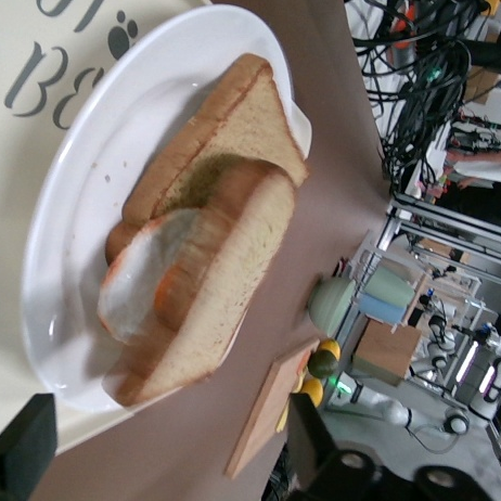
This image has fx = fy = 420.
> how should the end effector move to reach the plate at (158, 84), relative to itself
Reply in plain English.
To land the fingertips on the plate, translate the gripper 0.8 cm left, 13.2 cm up and 3.5 cm forward.
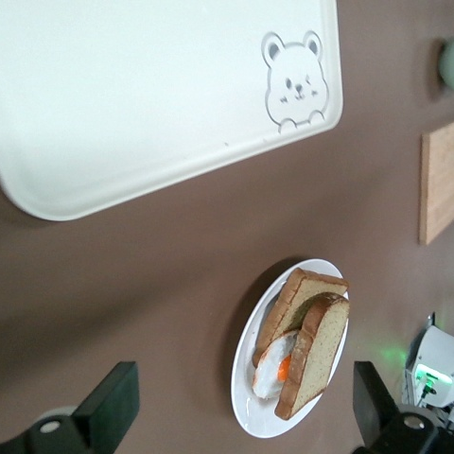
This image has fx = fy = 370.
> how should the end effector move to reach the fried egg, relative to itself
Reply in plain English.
To land the fingertips on the fried egg, translate the gripper 1.0 cm right, 12.8 cm down and 25.0 cm forward.
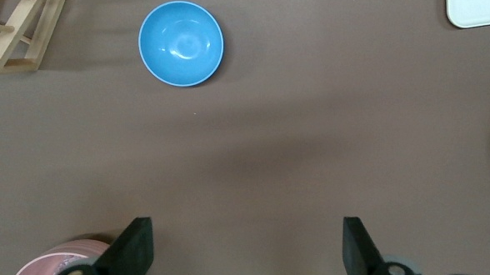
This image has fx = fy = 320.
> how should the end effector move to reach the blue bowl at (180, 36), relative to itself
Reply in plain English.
To land the fingertips on the blue bowl, translate the gripper 14.2 cm left, 14.0 cm up and 39.9 cm forward.
